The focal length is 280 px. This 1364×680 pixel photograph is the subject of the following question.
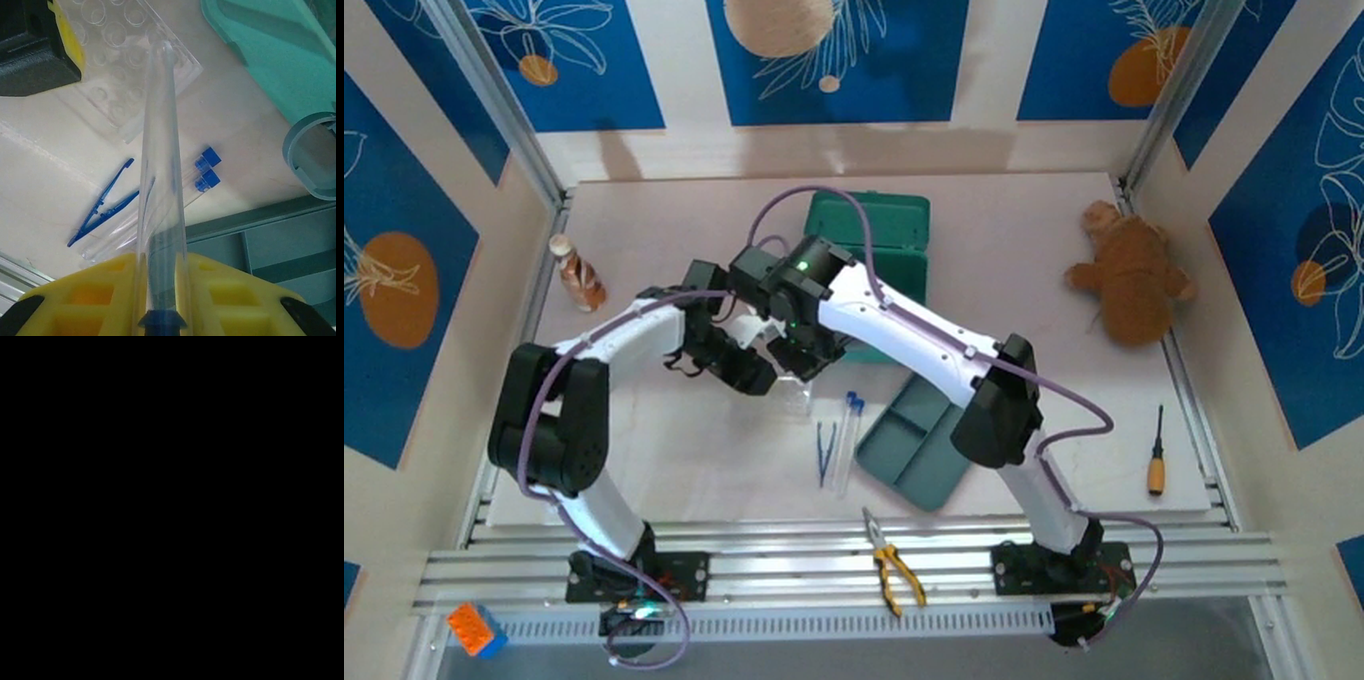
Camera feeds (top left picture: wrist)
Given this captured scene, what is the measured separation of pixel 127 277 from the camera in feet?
0.235

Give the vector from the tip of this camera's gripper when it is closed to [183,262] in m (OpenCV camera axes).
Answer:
(0.006, -0.007, -0.015)

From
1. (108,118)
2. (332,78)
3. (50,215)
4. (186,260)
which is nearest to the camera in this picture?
(186,260)

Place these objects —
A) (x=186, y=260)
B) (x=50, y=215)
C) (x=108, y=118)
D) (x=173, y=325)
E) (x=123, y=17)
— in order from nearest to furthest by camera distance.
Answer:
(x=173, y=325), (x=186, y=260), (x=123, y=17), (x=108, y=118), (x=50, y=215)

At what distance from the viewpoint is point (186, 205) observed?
26.0cm

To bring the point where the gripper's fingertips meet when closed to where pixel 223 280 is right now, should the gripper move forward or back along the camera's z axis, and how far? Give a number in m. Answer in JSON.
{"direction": "back", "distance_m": 0.022}

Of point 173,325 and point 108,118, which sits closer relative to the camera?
point 173,325

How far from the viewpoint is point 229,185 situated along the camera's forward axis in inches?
10.16

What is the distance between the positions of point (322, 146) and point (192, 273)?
0.104 meters

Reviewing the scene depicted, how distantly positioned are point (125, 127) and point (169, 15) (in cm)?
9.1

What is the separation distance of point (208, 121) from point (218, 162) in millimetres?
36

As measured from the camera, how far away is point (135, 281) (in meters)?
0.071

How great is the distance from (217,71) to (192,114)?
0.039m

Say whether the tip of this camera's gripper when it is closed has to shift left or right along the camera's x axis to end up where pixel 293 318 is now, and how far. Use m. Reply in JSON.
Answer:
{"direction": "right", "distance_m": 0.027}

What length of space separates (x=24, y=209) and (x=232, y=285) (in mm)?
230

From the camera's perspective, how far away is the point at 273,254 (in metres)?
0.290

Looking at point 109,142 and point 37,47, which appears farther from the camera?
point 109,142

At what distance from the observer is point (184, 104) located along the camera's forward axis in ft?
0.745

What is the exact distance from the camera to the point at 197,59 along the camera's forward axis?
21.6 centimetres

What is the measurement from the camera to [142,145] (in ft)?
0.771

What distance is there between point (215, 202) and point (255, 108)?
0.304 feet

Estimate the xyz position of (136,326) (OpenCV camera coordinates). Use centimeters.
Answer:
(-0.7, 3.5, 6.0)

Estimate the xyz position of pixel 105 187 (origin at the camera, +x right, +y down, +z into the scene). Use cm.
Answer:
(-5.7, 1.7, 24.6)

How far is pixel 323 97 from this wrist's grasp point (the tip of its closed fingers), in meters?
0.116

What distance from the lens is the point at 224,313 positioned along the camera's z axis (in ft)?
0.191

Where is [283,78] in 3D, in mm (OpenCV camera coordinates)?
(70, -54, 169)
